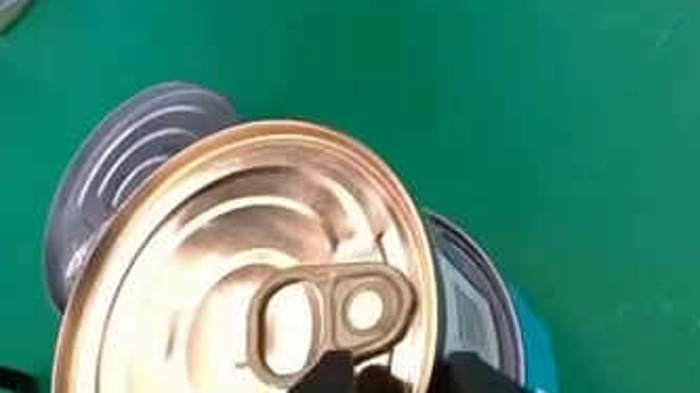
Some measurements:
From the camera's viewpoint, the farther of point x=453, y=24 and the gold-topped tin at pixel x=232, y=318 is point x=453, y=24.
